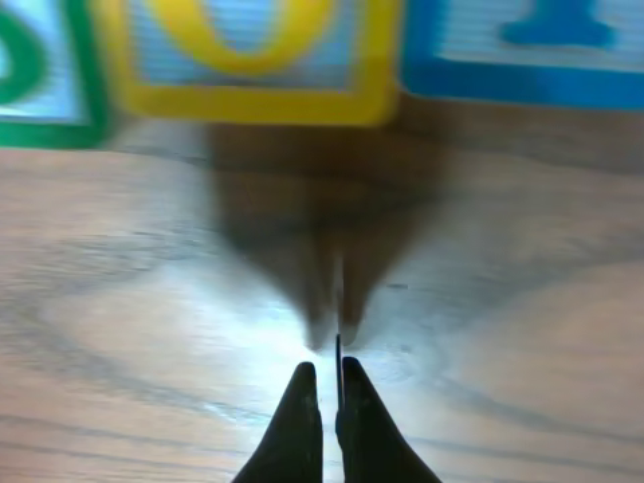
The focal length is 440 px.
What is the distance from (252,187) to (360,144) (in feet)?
0.073

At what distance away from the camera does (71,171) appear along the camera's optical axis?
0.084m

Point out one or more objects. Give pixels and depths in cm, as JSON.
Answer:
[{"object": "blue-framed block", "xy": [564, 47], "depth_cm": 4.2}, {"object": "wooden table", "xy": [591, 309], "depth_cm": 9.6}]

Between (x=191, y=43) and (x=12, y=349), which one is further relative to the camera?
(x=12, y=349)

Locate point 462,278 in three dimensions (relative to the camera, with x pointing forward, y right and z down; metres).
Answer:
(0.093, 0.030, 0.008)

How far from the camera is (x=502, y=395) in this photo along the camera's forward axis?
111 mm

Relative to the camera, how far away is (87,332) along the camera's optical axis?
0.348 ft

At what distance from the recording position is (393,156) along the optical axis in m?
0.080

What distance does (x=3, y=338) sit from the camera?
0.357 ft

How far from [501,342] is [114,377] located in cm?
9.8

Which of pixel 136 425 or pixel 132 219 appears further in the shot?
pixel 136 425

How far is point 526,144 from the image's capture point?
0.078m

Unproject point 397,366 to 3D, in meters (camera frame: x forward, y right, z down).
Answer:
(0.107, 0.019, 0.031)

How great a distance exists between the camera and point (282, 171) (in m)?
0.083

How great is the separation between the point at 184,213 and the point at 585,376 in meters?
0.102

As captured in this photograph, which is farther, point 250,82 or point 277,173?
point 277,173

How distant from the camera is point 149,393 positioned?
117mm

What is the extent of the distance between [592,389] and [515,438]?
0.97 inches
